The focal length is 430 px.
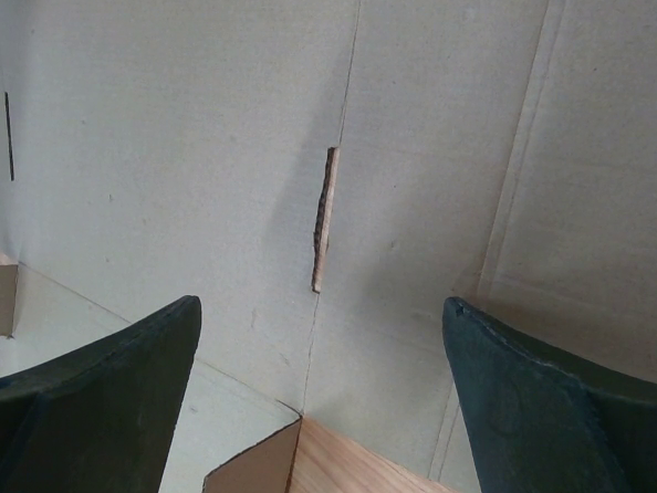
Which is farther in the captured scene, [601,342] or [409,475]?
[409,475]

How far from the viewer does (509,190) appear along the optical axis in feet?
0.448

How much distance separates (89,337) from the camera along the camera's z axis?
11.21 inches

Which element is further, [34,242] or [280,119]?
[34,242]

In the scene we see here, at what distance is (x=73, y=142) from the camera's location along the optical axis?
25.5 centimetres

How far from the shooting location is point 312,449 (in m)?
0.199

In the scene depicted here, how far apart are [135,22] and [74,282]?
0.555 feet

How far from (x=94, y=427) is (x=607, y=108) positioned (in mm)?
149

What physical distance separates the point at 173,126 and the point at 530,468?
0.652 ft

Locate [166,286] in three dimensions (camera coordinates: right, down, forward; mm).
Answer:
(-88, 22, 233)

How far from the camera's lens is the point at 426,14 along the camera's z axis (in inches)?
5.52

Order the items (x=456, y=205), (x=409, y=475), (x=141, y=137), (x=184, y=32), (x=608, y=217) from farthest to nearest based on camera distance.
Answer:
1. (x=141, y=137)
2. (x=184, y=32)
3. (x=409, y=475)
4. (x=456, y=205)
5. (x=608, y=217)

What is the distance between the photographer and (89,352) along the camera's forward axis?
0.313 feet

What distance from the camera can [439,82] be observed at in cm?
14.2

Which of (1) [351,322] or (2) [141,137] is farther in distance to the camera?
(2) [141,137]

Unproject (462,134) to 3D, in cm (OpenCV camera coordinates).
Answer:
(4.4, -3.7, 14.1)

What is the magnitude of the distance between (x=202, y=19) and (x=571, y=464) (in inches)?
8.04

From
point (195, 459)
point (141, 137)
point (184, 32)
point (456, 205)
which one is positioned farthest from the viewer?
point (195, 459)

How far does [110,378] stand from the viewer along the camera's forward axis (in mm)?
88

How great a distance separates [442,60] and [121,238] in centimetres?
19.8

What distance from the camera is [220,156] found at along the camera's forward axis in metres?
0.197

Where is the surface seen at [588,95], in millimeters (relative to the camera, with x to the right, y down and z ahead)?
(74, -43, 121)

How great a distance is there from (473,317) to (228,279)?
0.123 m
